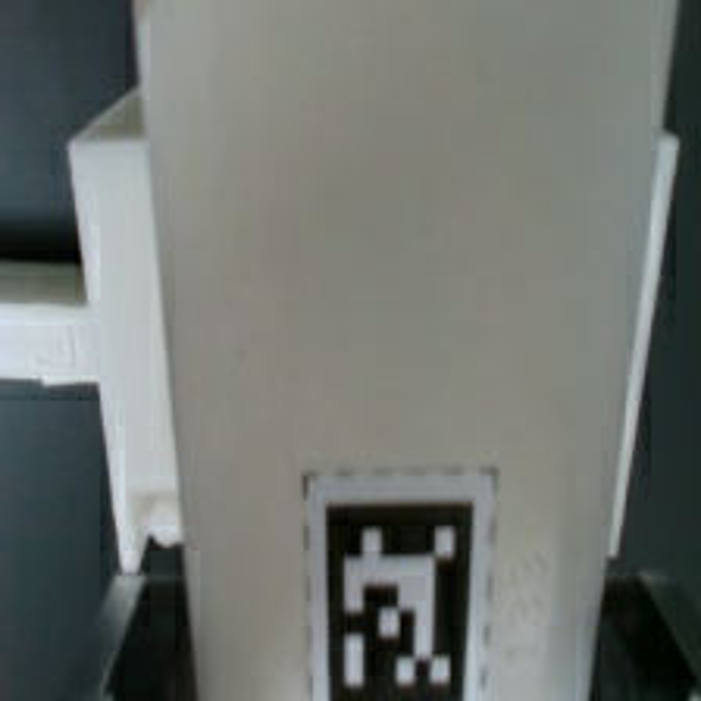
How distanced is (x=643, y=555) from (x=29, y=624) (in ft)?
1.166

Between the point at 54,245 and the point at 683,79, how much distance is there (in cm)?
29.8

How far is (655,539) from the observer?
284 millimetres

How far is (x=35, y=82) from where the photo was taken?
221 millimetres

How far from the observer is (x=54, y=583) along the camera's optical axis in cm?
28.1

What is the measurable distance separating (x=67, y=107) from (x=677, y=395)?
12.37 inches

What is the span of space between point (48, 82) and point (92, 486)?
11.8cm

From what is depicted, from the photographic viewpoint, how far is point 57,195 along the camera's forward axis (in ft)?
0.763

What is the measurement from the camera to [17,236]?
0.772 feet

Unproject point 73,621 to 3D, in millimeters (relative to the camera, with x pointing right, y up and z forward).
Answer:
(-163, -90, 286)

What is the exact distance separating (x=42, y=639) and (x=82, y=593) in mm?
33

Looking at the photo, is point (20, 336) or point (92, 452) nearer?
point (20, 336)

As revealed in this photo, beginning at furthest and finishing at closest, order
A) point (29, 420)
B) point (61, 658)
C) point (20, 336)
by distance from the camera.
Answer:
point (61, 658), point (29, 420), point (20, 336)

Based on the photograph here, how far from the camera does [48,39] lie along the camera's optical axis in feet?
0.714

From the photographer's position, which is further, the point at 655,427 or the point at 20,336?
the point at 655,427

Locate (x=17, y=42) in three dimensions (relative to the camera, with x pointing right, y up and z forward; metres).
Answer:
(-0.149, 0.075, 0.217)

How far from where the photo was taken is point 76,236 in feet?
0.779

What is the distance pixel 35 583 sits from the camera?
0.280 m

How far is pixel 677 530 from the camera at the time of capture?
0.283m

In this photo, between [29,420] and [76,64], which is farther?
[29,420]

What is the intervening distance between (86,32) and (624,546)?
1.031ft

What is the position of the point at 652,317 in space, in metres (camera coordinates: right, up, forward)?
(0.151, 0.008, 0.253)

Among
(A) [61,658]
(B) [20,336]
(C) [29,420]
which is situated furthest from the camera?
(A) [61,658]
